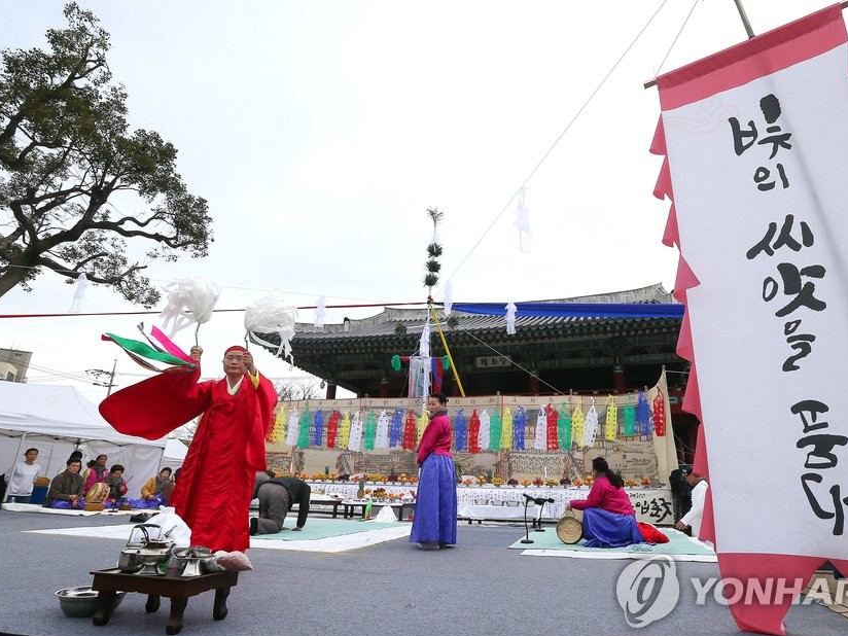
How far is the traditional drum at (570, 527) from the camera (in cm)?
559.8
